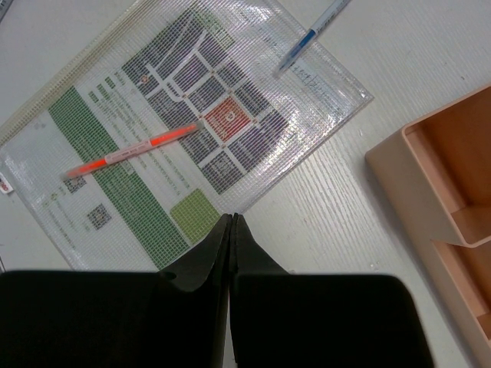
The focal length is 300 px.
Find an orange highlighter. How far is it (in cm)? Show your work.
Position in the image: (157, 141)
Edges: (61, 178), (202, 124)
Span in pixels = √((202 - 61)² + (178 - 124)²) = 151 px
Physical span ≈ 15.4 cm
Depth = focal length · physical span / span in pixels = 300 · 15.4 / 151 = 30.6 cm
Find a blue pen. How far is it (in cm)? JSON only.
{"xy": [331, 14], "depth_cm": 28.0}
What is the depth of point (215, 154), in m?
0.29
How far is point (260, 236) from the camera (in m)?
0.28
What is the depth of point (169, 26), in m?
0.30
